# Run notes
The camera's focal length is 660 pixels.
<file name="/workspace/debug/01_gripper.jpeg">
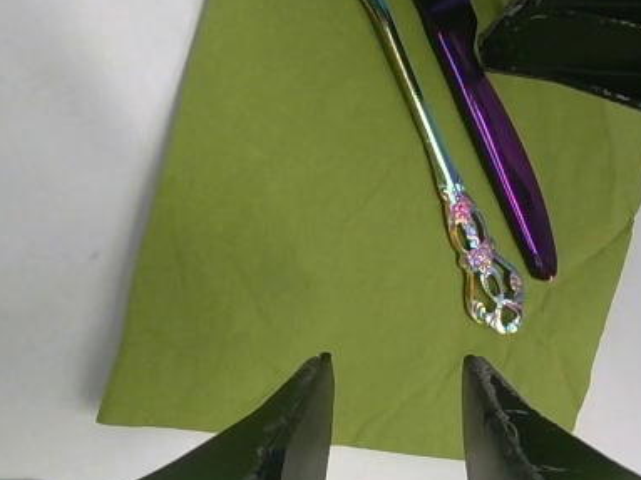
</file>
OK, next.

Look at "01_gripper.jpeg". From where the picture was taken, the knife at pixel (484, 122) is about 22.9 centimetres away.
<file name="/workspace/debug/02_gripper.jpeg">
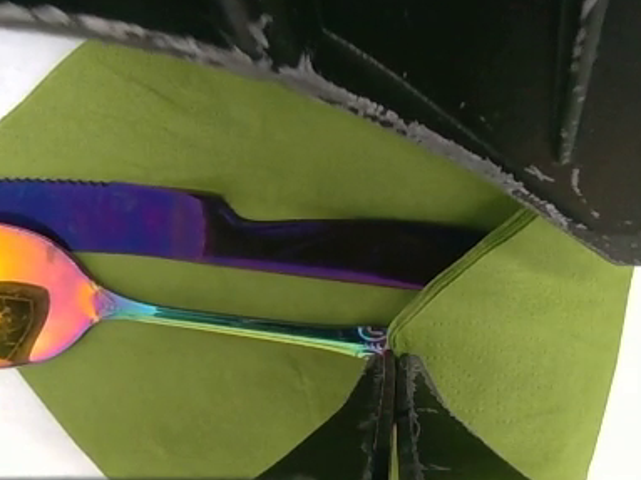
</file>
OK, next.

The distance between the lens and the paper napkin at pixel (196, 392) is 18.9 centimetres.
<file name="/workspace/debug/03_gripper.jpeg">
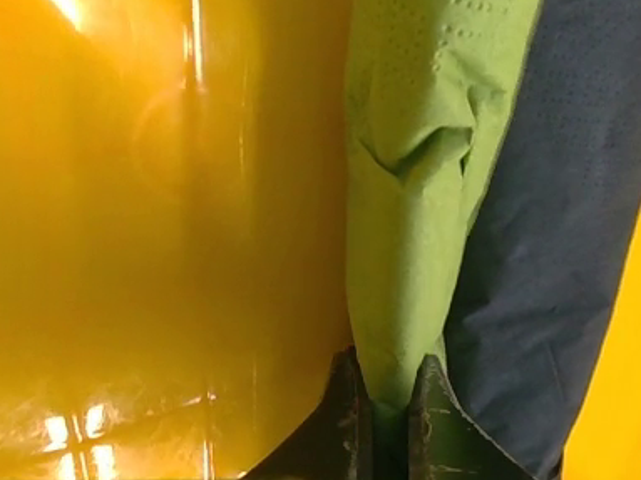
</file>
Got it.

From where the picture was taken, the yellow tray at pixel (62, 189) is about 10.4 centimetres away.
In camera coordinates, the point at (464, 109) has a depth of 9.9 centimetres.
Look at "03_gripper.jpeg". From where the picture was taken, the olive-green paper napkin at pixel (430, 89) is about 9.6 centimetres away.
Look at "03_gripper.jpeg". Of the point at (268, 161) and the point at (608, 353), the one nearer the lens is the point at (268, 161).
